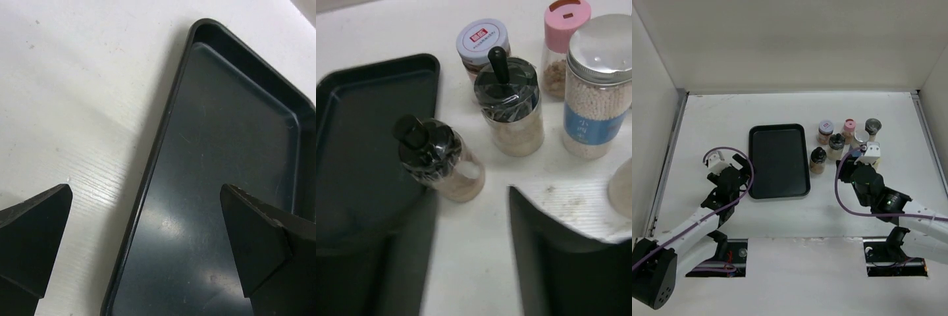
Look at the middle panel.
**Question:** fingertips—the condiment bottles near (x=509, y=105) distance?
[A] 11.5 centimeters [B] 6.4 centimeters
**Answer:** [A]

